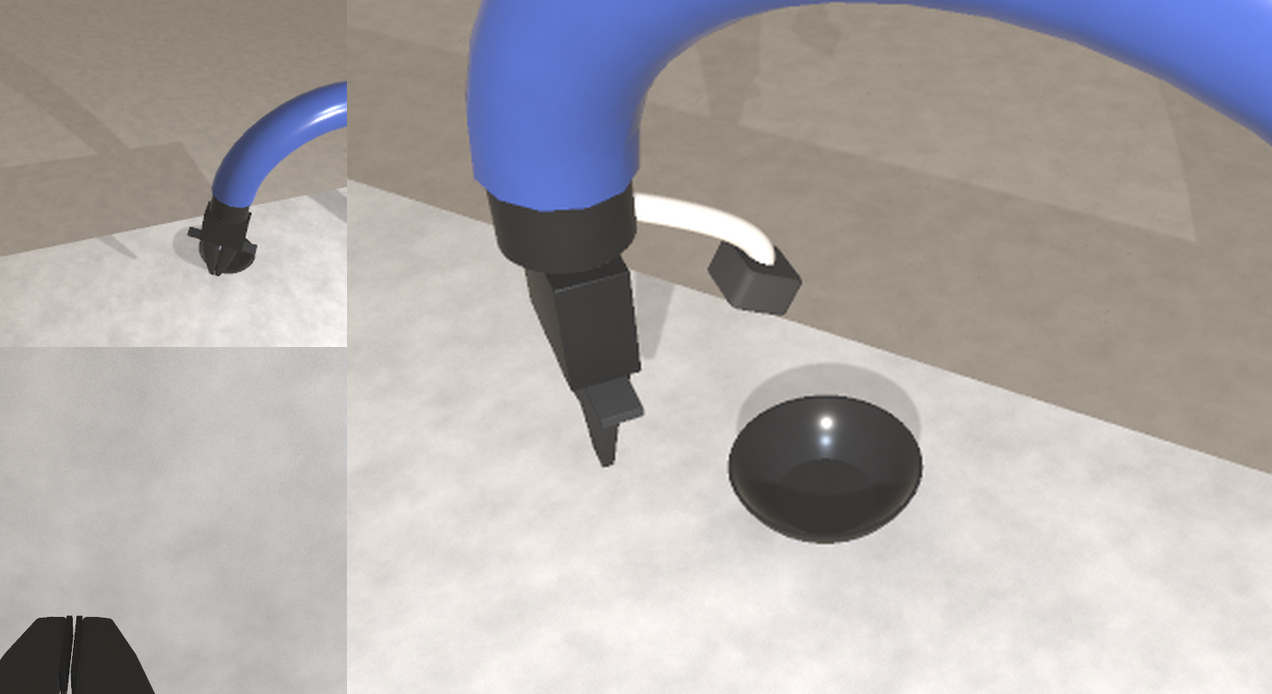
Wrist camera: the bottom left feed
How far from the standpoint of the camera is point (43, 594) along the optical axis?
239 mm

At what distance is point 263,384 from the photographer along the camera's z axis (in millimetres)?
195

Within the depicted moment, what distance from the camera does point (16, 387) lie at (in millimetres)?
185

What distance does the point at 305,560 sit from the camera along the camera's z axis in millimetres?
241

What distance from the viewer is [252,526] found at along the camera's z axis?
22.8 cm

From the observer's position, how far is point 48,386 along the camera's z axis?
0.19 meters

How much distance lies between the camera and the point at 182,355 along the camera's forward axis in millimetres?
186

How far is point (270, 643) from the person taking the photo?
0.27 metres
